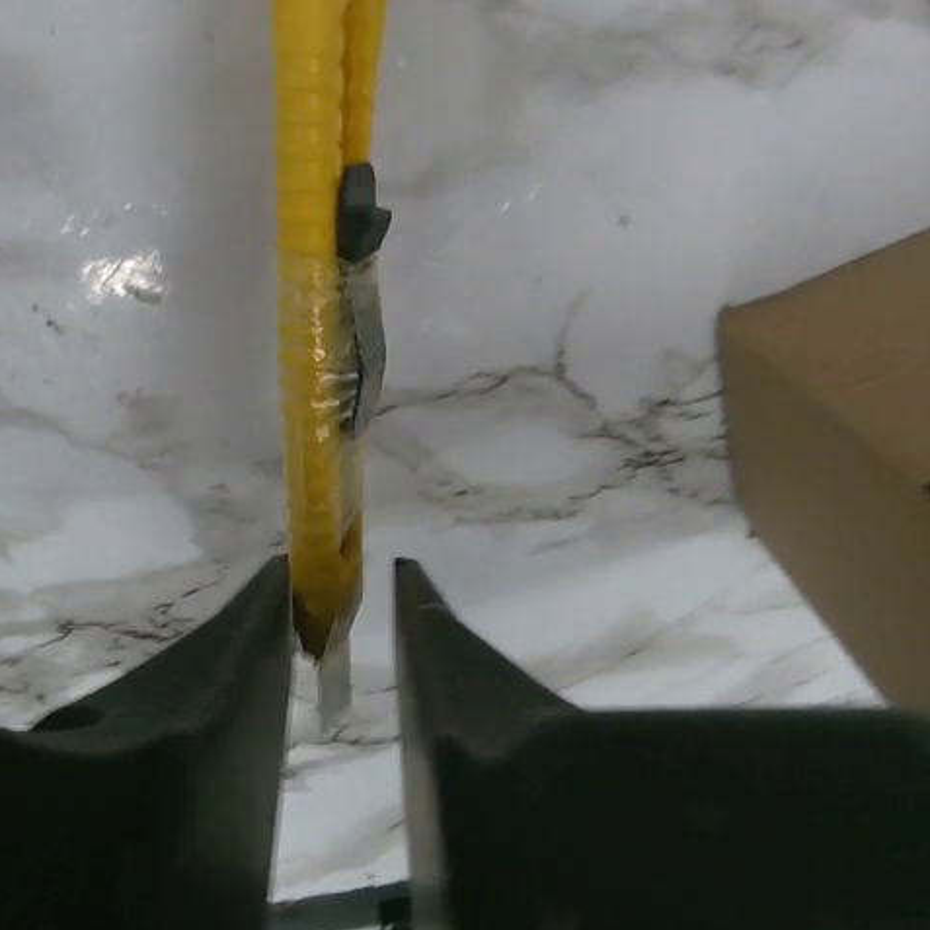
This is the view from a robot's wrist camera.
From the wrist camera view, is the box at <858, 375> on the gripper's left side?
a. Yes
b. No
b

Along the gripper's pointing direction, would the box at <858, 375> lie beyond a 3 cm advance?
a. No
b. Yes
a

